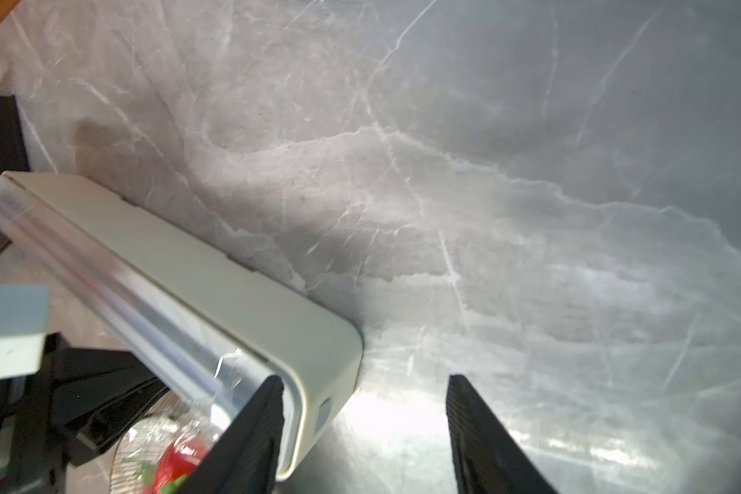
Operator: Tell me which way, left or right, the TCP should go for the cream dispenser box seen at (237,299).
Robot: Left, no doubt.
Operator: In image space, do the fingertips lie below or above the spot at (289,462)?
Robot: The fingertips appear above the spot at (289,462) in the image.
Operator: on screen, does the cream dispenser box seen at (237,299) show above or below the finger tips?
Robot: In the 2D image, the cream dispenser box seen at (237,299) is above the finger tips.
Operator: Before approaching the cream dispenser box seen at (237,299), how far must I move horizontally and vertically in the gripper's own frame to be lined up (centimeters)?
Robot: Move the gripper 7.6 cm left and 3.4 cm down.
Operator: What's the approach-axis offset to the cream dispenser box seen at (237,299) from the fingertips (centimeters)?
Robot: Roughly 7.9 cm.
